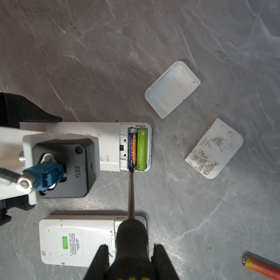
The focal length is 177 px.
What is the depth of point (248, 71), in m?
0.190
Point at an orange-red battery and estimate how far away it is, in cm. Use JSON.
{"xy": [267, 268], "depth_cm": 18.2}
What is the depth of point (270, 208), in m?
0.188
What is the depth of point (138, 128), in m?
0.198
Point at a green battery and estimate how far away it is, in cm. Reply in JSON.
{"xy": [142, 148], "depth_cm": 19.7}
